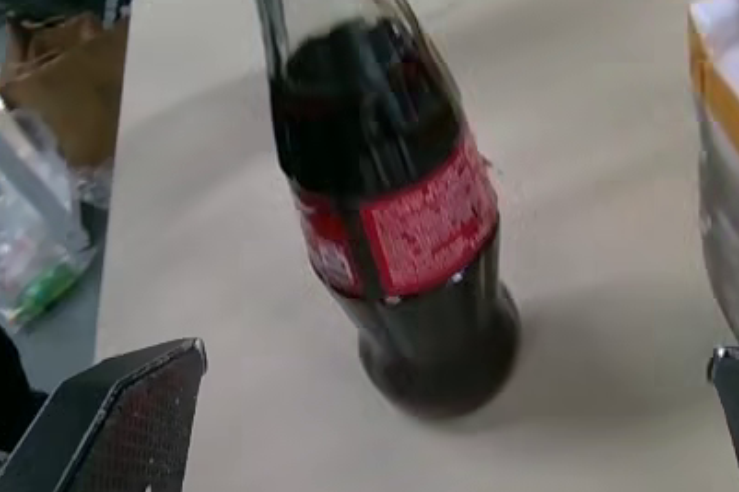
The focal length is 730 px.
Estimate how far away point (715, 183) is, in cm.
19.3
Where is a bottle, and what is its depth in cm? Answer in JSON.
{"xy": [382, 161], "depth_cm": 17.0}
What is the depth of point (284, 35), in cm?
16.1
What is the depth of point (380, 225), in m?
0.179
